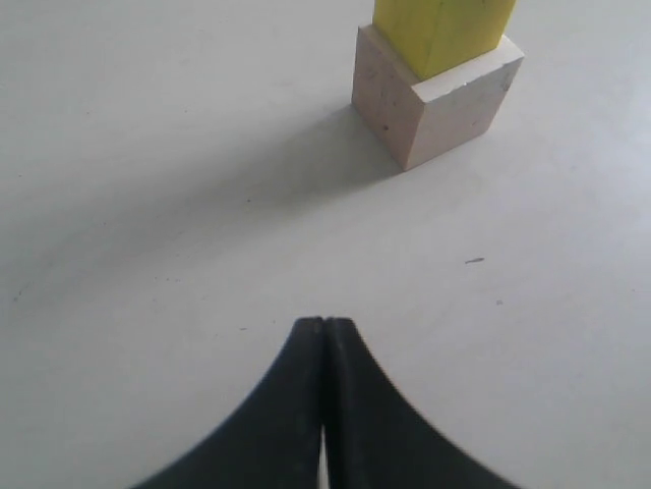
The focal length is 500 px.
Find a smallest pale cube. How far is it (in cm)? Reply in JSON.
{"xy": [421, 119], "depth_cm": 32.4}
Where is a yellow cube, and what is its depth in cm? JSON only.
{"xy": [437, 35], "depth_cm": 28.8}
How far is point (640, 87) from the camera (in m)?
0.420
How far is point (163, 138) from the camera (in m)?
0.390
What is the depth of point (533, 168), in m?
0.381
